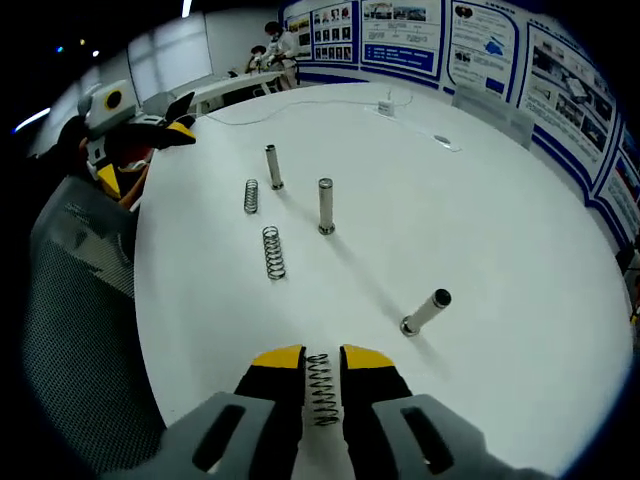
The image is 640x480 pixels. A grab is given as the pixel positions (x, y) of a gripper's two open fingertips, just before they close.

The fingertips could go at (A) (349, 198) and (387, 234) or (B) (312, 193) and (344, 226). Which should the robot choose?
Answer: B

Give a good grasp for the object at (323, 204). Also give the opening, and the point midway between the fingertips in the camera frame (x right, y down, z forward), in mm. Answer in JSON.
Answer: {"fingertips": [[309, 195], [344, 225]], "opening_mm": 51, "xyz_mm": [1, -34, 188]}

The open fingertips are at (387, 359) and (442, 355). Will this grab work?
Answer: No

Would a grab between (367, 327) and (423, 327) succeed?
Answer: No

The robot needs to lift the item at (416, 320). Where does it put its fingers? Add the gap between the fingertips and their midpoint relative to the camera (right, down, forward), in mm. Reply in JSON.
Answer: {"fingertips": [[385, 320], [455, 311]], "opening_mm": 55, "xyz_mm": [67, 48, 126]}

